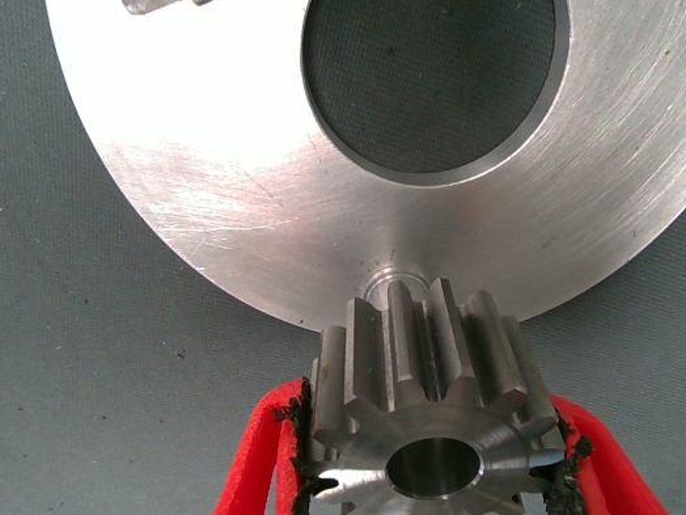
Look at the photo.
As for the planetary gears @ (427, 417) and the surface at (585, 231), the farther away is the surface at (585, 231).
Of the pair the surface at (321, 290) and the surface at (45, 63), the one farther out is the surface at (321, 290).
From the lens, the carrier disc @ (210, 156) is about 11 cm away.
